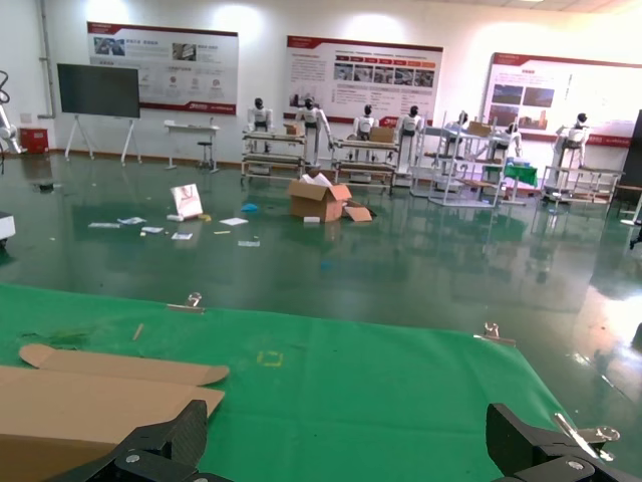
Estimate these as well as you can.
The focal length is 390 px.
Check if the surface at (49, 103) is closer to camera than the surface at (622, 29). Yes or no?
Answer: no
Check if the surface at (480, 22) is closer to camera than the surface at (316, 250). Yes or no?
Answer: no
Check if the surface at (593, 342) is closer to camera than the surface at (406, 406). Yes or no?
Answer: no
What's the depth of the surface at (114, 287) in this frame in meters? A rough figure will do.
Answer: about 2.6 meters
